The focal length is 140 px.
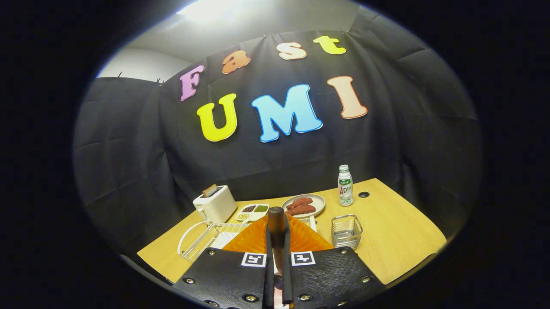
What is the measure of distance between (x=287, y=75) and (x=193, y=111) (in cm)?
67.3

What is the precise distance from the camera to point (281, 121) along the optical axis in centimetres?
73.8

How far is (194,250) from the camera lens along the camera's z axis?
35.1cm

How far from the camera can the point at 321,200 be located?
0.61 metres

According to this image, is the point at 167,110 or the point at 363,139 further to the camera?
the point at 167,110

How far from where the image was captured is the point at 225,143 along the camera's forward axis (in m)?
0.79

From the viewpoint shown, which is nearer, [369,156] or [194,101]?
[369,156]

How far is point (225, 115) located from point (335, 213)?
82.6 centimetres

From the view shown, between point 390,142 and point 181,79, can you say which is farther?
point 181,79

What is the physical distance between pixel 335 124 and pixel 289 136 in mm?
263

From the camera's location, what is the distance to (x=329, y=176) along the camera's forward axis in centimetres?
74.9

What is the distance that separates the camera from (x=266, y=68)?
691mm

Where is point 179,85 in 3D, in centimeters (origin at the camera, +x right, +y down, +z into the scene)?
(-81.1, -69.5, 76.4)

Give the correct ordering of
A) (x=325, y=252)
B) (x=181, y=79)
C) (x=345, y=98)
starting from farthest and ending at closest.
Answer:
1. (x=181, y=79)
2. (x=345, y=98)
3. (x=325, y=252)

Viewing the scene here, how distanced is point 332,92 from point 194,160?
0.99 metres

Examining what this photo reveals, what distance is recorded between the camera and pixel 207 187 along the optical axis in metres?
0.85

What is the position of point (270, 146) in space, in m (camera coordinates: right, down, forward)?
(-0.050, -0.084, 0.767)

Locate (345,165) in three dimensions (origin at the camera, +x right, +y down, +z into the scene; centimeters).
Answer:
(26.3, 2.7, 51.8)

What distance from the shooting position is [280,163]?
0.77m

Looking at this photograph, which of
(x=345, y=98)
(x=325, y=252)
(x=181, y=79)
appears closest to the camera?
(x=325, y=252)

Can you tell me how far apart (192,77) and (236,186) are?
1.00 meters

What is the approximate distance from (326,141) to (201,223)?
836 mm

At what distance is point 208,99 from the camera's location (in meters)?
0.76
